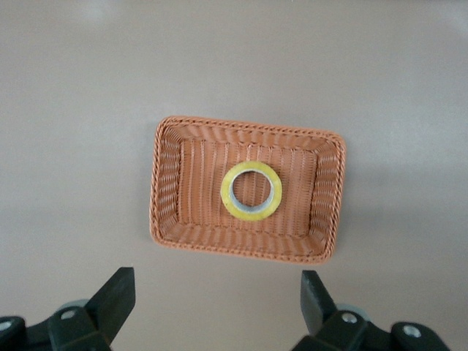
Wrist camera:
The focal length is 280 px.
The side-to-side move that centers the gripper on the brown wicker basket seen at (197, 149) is 7 cm to the left.
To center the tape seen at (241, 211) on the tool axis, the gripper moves 2 cm to the right and 3 cm down.
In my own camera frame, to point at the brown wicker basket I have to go up.
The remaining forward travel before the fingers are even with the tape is 37 cm.
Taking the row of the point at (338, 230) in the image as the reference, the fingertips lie below it.
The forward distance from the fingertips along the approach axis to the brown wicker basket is 42 cm.
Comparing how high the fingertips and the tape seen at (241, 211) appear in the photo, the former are lower.
